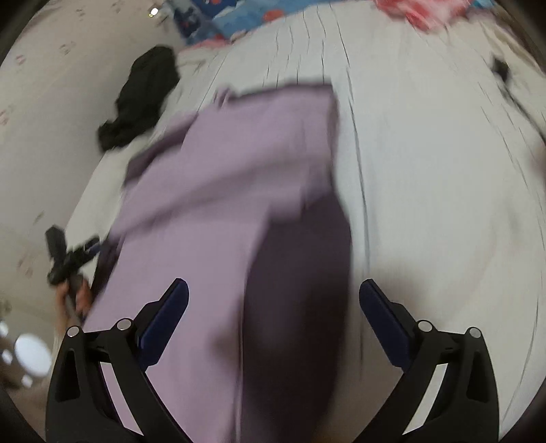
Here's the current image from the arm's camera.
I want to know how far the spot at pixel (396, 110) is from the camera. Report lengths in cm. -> 20.6 cm
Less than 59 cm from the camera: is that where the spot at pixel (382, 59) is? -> Yes
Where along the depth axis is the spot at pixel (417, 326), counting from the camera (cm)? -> 6.2 cm
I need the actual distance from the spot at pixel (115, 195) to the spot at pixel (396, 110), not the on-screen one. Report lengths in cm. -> 72.3 cm
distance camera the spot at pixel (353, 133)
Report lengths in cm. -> 22.1 cm
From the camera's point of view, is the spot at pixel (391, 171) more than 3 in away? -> Yes
